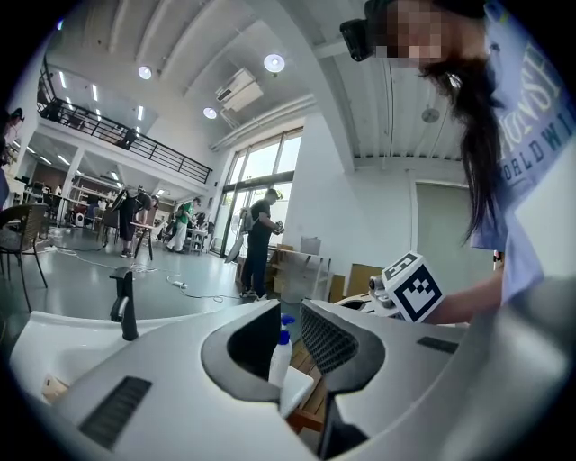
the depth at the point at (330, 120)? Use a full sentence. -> The camera's distance to the point at (330, 120) comes out to 1.4 meters.
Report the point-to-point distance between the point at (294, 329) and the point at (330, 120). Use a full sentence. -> The distance separating the point at (294, 329) and the point at (330, 120) is roughly 2.5 meters.
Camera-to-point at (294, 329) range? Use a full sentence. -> In camera coordinates, the point at (294, 329) has a depth of 1.3 meters.
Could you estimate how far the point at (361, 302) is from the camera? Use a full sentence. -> The point at (361, 302) lies at roughly 0.2 meters from the camera.
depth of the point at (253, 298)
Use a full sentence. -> Relative to the camera, the point at (253, 298) sits at a depth of 1.8 meters.
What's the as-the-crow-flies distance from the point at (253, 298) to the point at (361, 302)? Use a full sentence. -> Between the point at (253, 298) and the point at (361, 302), the distance is 1.9 meters.
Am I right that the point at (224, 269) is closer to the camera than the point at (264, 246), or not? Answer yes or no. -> No.
